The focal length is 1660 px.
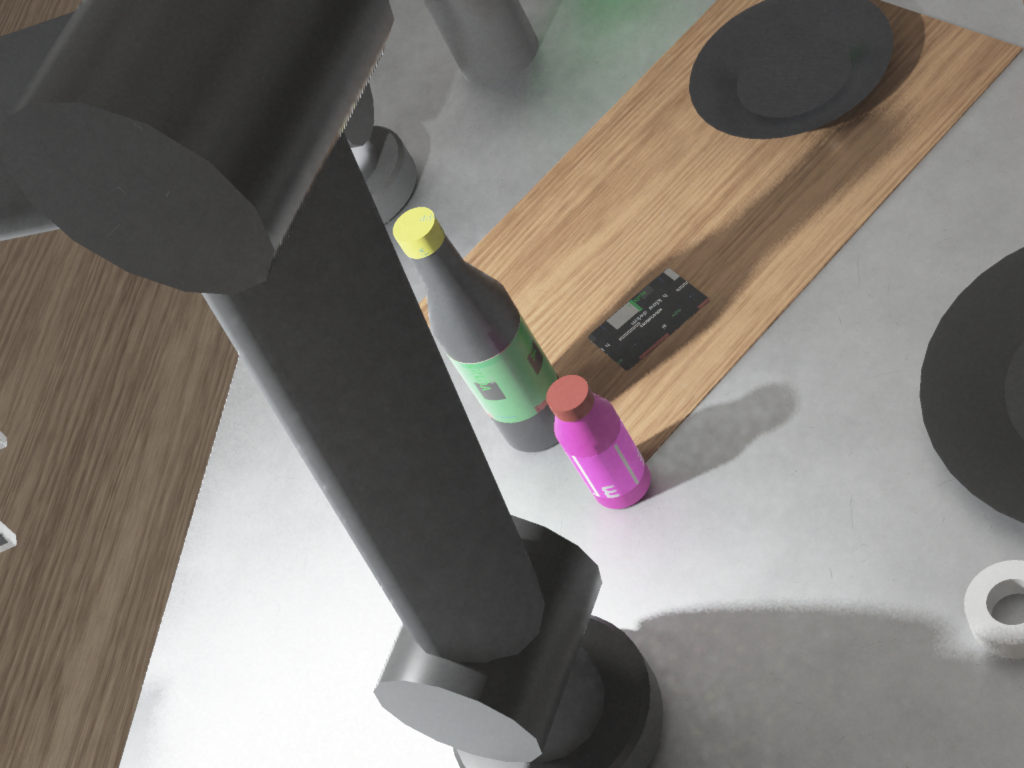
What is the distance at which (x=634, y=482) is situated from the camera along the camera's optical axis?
1.17 meters

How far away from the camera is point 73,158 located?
1.913 feet

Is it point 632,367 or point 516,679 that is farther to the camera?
point 632,367

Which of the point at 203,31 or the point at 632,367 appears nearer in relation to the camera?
the point at 203,31

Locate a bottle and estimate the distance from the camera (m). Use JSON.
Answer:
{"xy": [482, 334], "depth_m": 1.145}

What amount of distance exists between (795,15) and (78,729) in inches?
54.10

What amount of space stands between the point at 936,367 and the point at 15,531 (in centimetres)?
170.0

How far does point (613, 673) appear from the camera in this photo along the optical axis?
107.2 cm

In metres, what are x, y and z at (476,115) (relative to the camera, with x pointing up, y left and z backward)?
(0.245, 0.032, -1.510)

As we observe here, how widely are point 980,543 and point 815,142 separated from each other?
15.69 inches

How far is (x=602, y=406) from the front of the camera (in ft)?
3.71

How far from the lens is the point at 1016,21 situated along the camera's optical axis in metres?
1.32

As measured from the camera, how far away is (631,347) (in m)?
1.27

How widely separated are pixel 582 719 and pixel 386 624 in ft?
0.72

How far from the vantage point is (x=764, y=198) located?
4.306ft

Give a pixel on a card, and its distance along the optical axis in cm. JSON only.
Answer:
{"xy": [648, 319], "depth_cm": 128.3}

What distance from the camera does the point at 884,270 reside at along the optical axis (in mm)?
1227

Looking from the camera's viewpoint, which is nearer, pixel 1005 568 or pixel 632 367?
pixel 1005 568

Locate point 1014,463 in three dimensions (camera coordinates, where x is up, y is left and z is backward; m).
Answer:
(-0.052, -0.328, -1.081)
